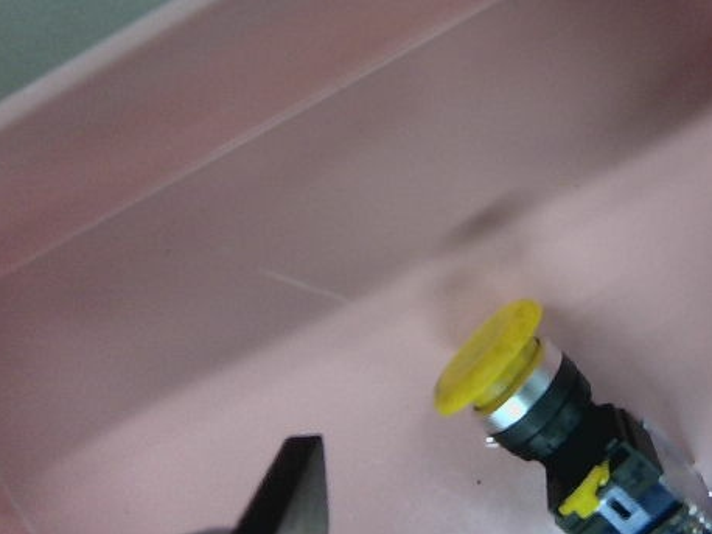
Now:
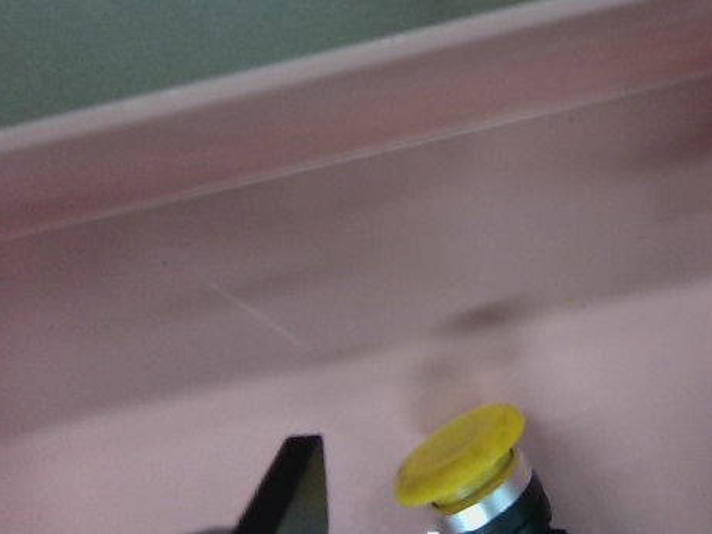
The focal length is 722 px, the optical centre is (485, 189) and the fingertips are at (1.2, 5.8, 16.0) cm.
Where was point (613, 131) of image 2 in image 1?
[562, 5]
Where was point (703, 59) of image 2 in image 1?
out of view
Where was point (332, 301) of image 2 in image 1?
[336, 246]
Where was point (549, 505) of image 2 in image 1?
[587, 382]
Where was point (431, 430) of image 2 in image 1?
[461, 341]
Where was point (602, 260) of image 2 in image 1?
[583, 137]
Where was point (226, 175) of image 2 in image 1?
[196, 150]
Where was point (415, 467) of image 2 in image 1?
[448, 379]
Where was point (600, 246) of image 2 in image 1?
[578, 124]
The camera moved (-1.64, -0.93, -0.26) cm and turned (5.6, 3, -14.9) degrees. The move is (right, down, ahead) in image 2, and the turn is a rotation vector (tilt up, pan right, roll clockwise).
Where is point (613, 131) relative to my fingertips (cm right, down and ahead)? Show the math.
Match in image 1: (562, 5)
Lens distortion: small
Without the rotation = (562, 5) rotated by (-5.6, -3, 14.9) degrees = (558, 99)
Disparity in x = 558 − 613 = -55 px
Pixels from centre = 558 − 485 = 73 px
Depth = (focal length × move right − pixels from centre × move ahead) ÷ disparity = (722 × (-1.64) − 73 × (-0.26)) ÷ (-55) = (-1184.08 − (-18.98)) ÷ (-55) = -1165.1 ÷ (-55) = 21.2 cm
Right of the camera = (x − centre x) × depth ÷ focal length = (613 − 485) × 21.2 ÷ 722 = 3.8 cm
Down from the camera = (y − centre y) × depth ÷ focal length = (131 − 189) × 21.2 ÷ 722 = -1.7 cm
Offset = (right, down, depth) − fingertips = (3.8, -1.7, 21.2) − (1.2, 5.8, 16.0) = (2.6, -7.5, 5.2) cm
Between the fingers? no
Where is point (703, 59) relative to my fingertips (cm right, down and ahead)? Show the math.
Match in image 1: out of view, so can't triangulate
Estimated depth ≈ 19.4 cm
Right of the camera = (x − centre x) × depth ÷ focal length = (703 − 485) × 19.4 ÷ 722 = 5.9 cm
Down from the camera = (y − centre y) × depth ÷ focal length = (59 − 189) × 19.4 ÷ 722 = -3.5 cm
Offset = (right, down, depth) − fingertips = (5.9, -3.5, 19.4) − (1.2, 5.8, 16.0) = (4.7, -9.3, 3.4) cm
Between the fingers? no
